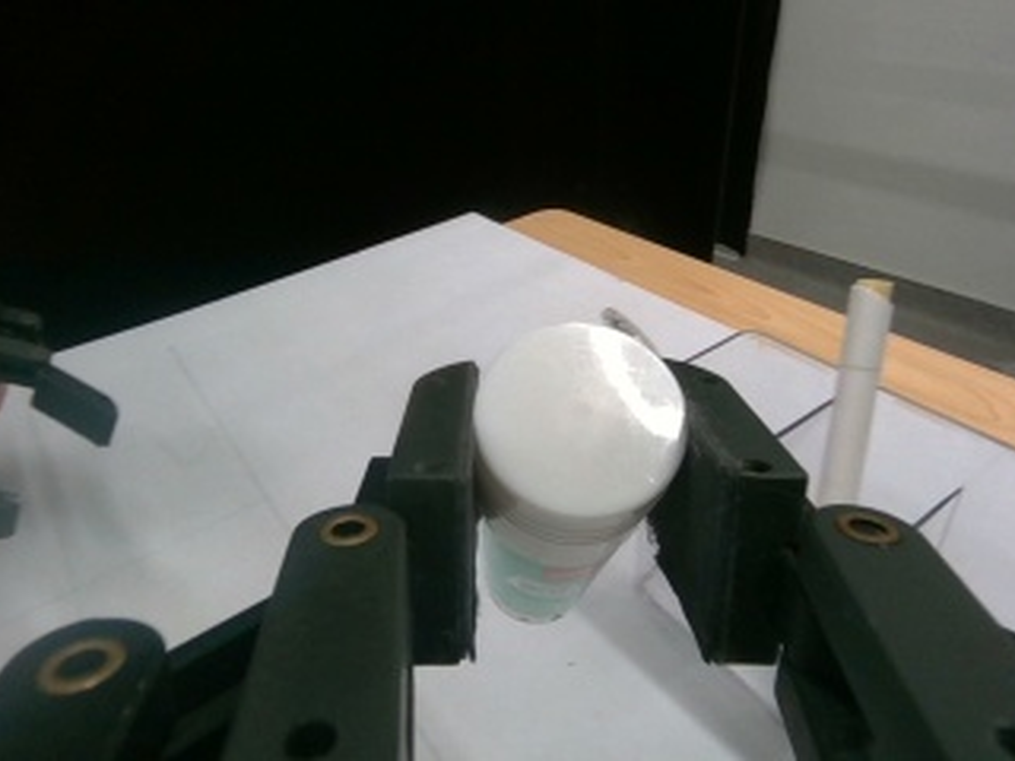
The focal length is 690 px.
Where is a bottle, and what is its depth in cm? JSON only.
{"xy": [572, 420], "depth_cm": 8.8}
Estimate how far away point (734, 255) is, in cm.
197.8
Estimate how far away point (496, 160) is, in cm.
121.9
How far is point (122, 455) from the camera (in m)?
0.393
